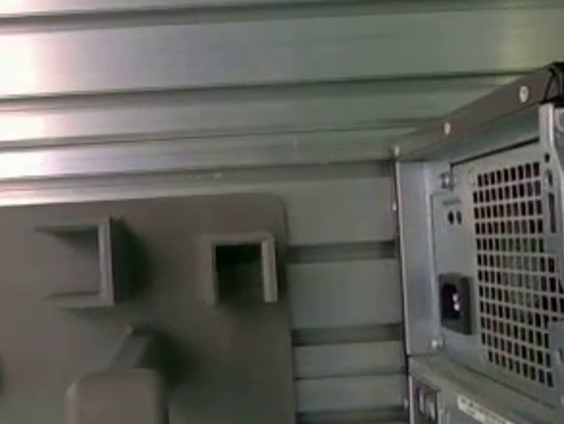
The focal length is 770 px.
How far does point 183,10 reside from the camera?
1.216 feet

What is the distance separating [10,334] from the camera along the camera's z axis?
34.7 centimetres

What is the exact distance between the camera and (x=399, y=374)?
375 mm

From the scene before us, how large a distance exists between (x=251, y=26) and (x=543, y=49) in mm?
144

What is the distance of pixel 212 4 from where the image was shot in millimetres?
372

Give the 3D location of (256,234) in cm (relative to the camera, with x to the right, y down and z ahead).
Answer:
(-1.1, 0.9, 32.4)

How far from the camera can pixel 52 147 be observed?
361 millimetres

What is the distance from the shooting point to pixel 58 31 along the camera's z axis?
1.192 feet

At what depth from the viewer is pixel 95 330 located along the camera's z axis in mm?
352

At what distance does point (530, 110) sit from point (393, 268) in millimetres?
160

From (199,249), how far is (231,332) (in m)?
0.04

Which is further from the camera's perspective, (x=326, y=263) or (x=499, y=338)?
(x=326, y=263)

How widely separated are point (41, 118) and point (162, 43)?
0.227ft

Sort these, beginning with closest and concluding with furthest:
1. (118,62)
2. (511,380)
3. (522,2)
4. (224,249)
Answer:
(511,380) < (224,249) < (118,62) < (522,2)

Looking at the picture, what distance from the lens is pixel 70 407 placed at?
21.7 cm

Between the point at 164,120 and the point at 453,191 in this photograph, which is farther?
the point at 164,120

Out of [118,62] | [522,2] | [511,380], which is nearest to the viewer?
[511,380]

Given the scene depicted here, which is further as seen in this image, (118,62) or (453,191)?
(118,62)

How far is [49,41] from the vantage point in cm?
36.2

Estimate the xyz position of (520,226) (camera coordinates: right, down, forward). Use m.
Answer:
(0.081, 0.005, 0.270)

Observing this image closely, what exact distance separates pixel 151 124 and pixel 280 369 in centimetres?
13.2

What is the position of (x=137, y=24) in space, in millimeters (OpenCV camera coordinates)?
(-71, -92, 368)

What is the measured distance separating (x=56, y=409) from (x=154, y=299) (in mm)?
69
